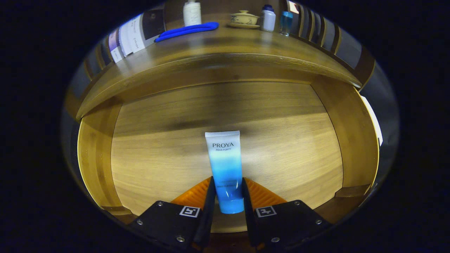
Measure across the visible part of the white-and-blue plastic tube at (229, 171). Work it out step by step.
Real size ~ 3.3 cm
Edges: (212, 173), (242, 171)
Size in pixels = sqrt((242 - 212)**2 + (173 - 171)**2) = 30 px
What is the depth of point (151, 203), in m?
0.13
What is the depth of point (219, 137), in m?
0.12
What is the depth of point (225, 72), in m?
0.17
